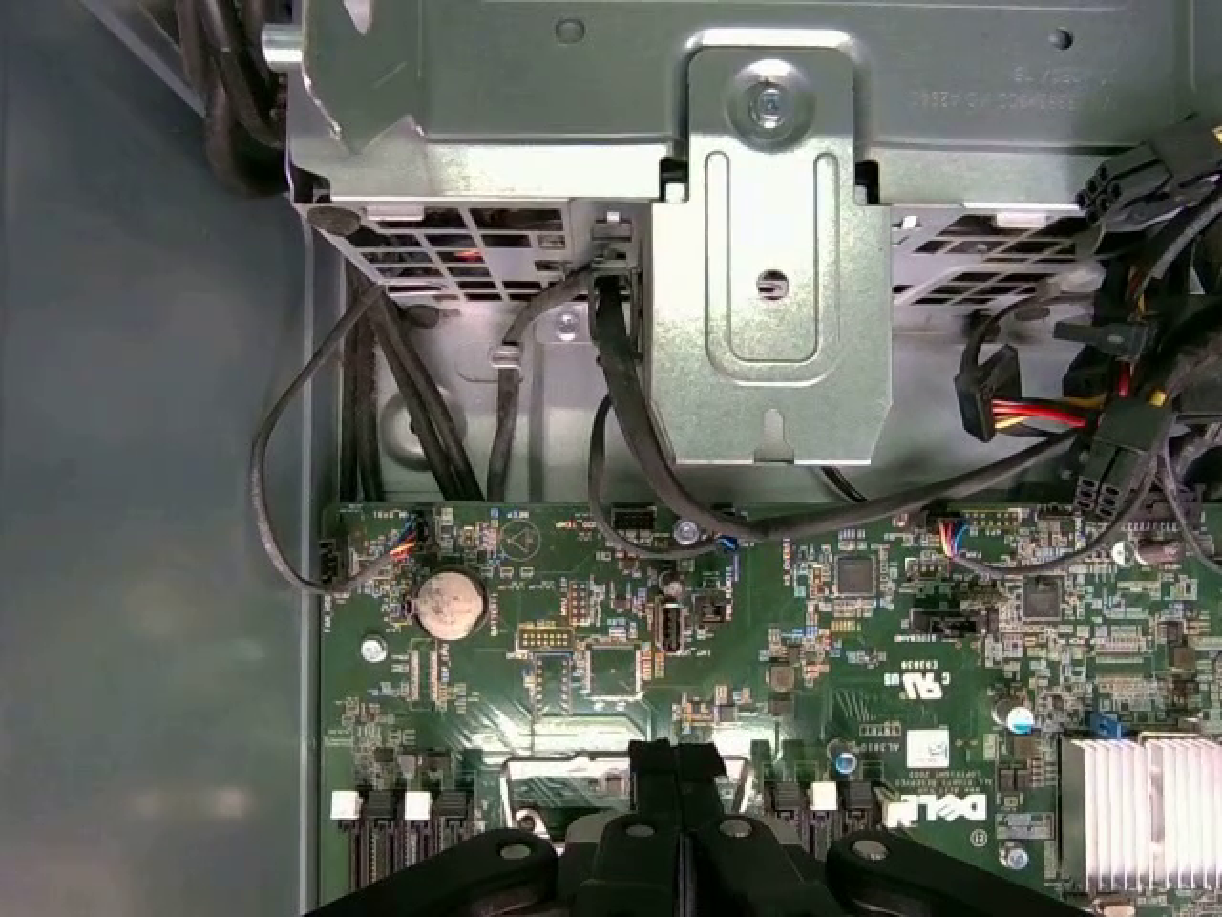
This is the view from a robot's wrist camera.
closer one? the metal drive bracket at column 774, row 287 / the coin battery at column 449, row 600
The metal drive bracket
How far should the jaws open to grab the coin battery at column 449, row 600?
0.8 inches
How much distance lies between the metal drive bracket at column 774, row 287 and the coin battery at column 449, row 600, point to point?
5.1 inches
